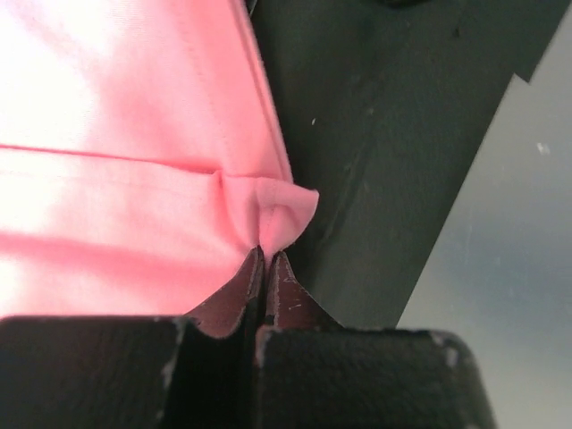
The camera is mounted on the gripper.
Prompt: So how far away from us is the pink cloth at (116, 134) in this picture?
Response: about 0.139 metres

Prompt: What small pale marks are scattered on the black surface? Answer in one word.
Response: Specks

Prompt: i need the depth for the point at (135, 225)
Response: about 0.146 metres

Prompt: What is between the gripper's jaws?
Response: A fold of pink cloth is between the gripper's jaws.

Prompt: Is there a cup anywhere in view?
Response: No, there is no cup in view.

